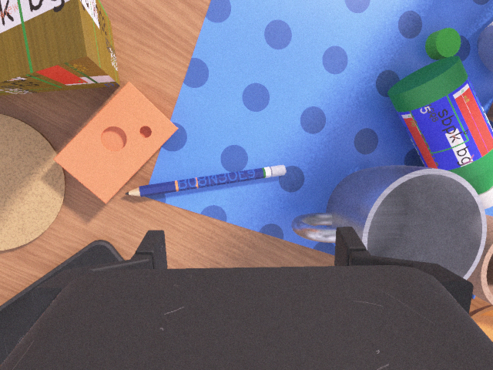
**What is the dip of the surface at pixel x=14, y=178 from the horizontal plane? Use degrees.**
around 0°

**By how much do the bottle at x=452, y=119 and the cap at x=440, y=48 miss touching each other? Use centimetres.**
around 0.7 centimeters

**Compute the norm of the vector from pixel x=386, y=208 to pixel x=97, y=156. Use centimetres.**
around 23.3 centimeters

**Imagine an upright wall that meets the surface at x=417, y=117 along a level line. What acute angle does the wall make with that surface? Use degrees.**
around 24°

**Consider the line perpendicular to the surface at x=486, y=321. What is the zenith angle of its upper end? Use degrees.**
around 0°

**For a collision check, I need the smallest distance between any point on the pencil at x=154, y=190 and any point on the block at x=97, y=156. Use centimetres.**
around 0.5 centimeters

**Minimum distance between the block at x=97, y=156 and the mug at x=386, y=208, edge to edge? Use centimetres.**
around 10.4 centimeters

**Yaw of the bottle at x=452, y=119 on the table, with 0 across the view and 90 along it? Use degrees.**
around 57°

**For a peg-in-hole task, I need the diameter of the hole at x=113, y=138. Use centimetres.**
around 1.7 centimeters

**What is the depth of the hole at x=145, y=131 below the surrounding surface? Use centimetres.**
around 0.6 centimeters

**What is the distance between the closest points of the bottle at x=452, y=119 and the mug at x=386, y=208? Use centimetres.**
around 1.0 centimeters

